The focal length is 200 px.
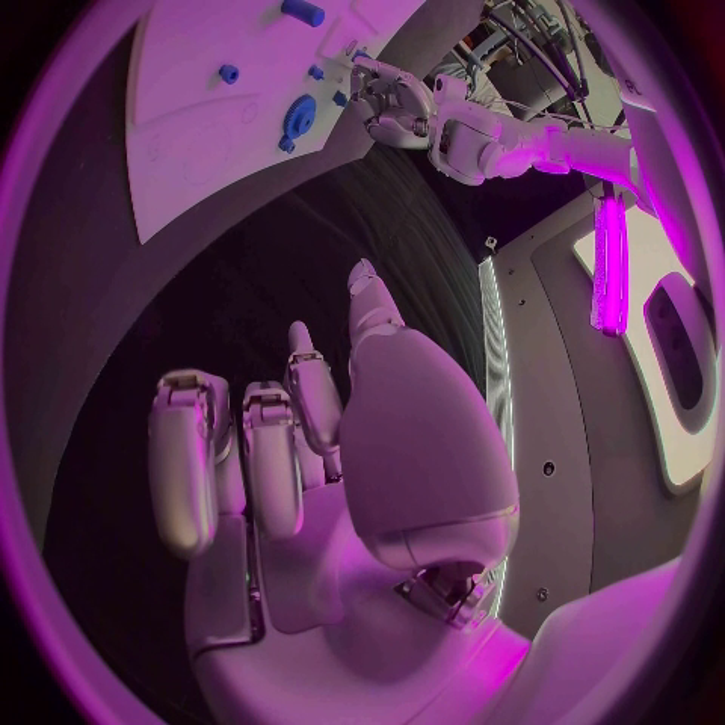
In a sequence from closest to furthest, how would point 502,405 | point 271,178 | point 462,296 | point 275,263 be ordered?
1. point 271,178
2. point 275,263
3. point 502,405
4. point 462,296

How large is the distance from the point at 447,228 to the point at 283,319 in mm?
2302

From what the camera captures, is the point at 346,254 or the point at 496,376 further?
the point at 496,376

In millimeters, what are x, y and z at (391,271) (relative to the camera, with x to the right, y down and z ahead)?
(181, -377, 995)

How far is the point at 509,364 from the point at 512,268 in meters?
1.296

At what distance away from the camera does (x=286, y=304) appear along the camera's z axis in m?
0.562

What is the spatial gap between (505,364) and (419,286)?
1.064m

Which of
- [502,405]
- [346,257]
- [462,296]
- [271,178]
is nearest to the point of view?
[271,178]

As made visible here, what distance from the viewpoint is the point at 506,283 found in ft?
6.635

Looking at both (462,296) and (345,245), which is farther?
(462,296)

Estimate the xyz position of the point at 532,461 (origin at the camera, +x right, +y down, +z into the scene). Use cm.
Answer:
(115.2, 52.0, 97.6)

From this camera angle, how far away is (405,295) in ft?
3.345

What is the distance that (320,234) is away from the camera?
27.94 inches

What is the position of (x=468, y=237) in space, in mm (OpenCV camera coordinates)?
(1668, -1487, 2536)

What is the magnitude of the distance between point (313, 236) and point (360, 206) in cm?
43.6

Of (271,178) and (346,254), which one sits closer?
(271,178)

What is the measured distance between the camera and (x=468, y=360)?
1393mm

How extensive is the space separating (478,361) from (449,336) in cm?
50.5

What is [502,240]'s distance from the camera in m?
2.366

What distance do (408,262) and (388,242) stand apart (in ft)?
0.560

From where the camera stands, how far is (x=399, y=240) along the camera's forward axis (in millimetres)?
1147

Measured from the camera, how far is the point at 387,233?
3.518ft

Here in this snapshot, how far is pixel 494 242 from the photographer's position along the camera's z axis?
95.60 inches
